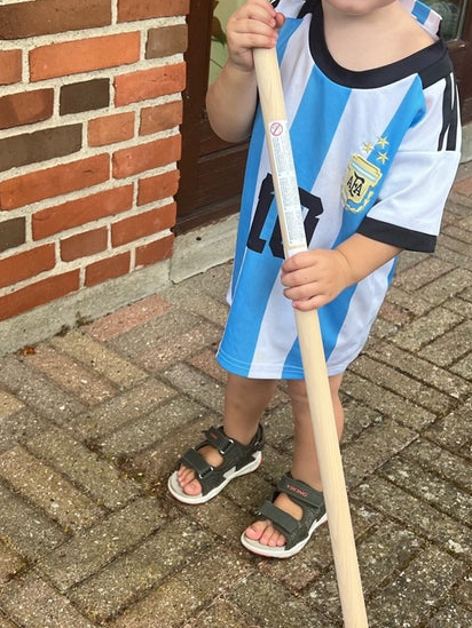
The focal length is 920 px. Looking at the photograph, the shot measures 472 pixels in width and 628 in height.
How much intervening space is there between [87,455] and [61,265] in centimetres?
65

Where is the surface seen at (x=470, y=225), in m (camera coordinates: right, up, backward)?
(0.99, 0.37, -3.89)

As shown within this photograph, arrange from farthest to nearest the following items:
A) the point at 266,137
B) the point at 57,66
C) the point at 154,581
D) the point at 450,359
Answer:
1. the point at 450,359
2. the point at 57,66
3. the point at 154,581
4. the point at 266,137

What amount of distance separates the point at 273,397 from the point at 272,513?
56 cm

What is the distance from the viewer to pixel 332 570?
214 cm

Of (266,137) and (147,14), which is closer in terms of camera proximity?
(266,137)

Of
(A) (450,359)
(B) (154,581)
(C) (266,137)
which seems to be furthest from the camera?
(A) (450,359)

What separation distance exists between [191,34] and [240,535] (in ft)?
5.20

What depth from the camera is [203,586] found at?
2.05 meters

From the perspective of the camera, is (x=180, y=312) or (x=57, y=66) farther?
(x=180, y=312)

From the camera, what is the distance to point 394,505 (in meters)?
2.34

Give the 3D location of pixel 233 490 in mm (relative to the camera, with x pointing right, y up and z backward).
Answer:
(-7, -449, -2348)

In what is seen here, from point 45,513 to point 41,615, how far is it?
1.02 ft

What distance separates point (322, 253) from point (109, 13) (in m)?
1.23

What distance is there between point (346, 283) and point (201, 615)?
2.64 ft

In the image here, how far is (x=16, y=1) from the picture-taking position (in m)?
2.28

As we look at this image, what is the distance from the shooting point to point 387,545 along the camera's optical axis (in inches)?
87.2

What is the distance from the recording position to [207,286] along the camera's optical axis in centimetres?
321

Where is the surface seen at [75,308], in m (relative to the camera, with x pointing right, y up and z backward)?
(-0.50, 0.02, -2.88)

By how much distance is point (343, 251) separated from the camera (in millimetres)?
1739

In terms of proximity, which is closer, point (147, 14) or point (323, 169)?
point (323, 169)

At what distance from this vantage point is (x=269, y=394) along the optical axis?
2301mm

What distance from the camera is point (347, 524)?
65.8 inches
